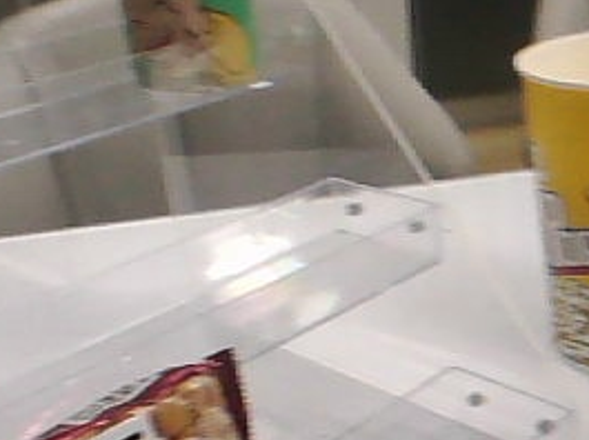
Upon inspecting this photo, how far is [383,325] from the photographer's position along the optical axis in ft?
2.363

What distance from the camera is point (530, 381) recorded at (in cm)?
63.7

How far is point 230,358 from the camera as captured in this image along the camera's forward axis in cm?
43.6

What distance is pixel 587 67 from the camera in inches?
25.41

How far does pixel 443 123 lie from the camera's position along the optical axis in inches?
40.48

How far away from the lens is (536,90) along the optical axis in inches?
23.16
